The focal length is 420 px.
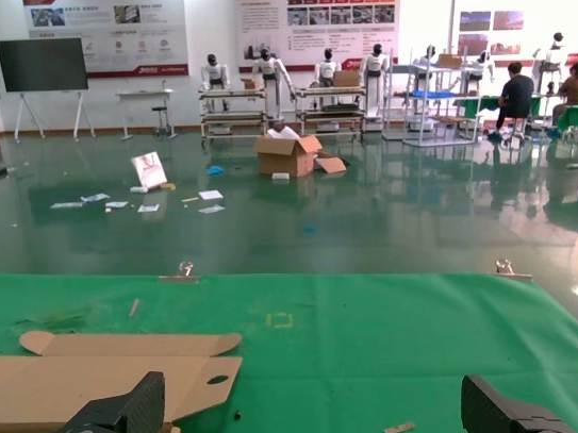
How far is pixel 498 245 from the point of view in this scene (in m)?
3.100

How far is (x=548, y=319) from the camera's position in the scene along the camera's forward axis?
2.007 ft

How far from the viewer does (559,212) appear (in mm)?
3734

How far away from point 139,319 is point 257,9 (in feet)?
22.772

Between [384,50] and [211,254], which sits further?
[384,50]

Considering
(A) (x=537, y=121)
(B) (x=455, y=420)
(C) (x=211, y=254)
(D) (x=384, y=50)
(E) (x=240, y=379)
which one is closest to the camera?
(B) (x=455, y=420)

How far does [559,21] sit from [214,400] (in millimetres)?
7804

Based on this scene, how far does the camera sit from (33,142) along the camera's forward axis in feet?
22.579

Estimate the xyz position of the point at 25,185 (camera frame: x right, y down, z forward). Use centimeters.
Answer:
(-294.4, -34.5, 460.2)

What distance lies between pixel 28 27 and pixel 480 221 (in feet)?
23.599

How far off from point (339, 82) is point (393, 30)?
3.969 feet

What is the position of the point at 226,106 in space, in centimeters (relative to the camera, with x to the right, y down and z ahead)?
(-106.8, -186.8, 705.5)

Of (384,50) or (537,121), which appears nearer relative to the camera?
(537,121)

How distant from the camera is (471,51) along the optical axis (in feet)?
21.425

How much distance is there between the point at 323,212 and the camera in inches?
148.51

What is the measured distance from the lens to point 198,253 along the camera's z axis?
298.3 centimetres

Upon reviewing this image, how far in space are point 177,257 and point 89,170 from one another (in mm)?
2949

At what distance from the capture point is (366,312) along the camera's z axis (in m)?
0.650

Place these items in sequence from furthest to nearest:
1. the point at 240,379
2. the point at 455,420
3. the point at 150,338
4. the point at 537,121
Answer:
the point at 537,121 → the point at 150,338 → the point at 240,379 → the point at 455,420

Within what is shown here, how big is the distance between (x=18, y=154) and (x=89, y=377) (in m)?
6.718

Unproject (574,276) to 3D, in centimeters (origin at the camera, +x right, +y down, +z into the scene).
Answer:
(182.7, 38.2, 265.6)

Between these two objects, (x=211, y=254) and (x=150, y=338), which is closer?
(x=150, y=338)

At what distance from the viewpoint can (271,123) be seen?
6.957m
